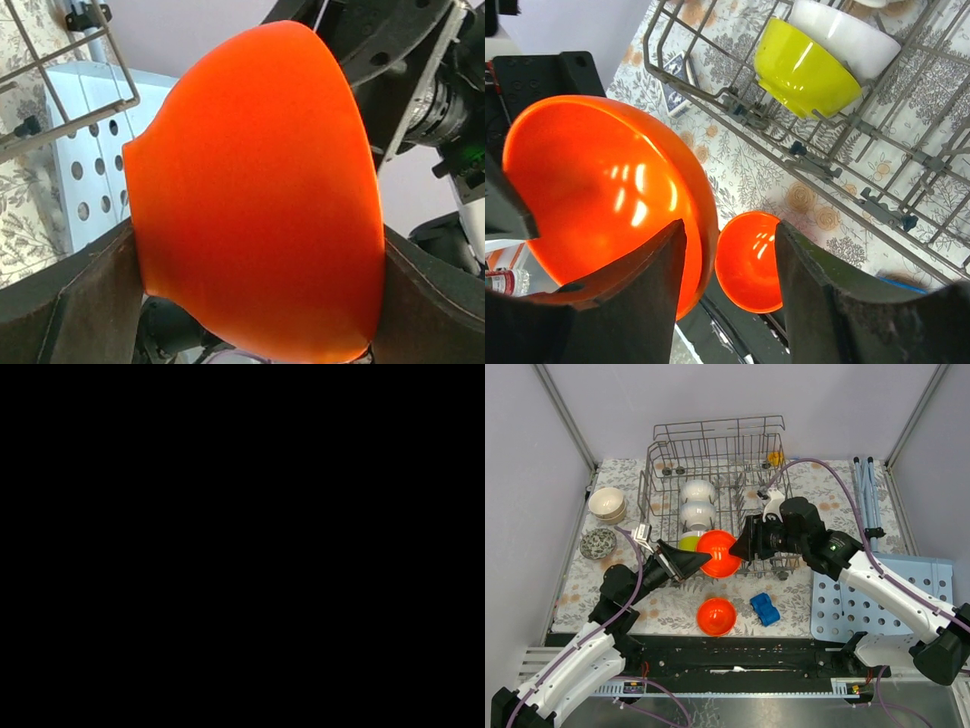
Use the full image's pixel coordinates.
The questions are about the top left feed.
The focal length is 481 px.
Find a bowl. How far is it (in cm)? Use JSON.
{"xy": [256, 187], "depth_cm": 11.6}
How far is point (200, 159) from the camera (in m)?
0.120
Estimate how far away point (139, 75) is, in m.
0.661
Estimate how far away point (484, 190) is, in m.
0.352
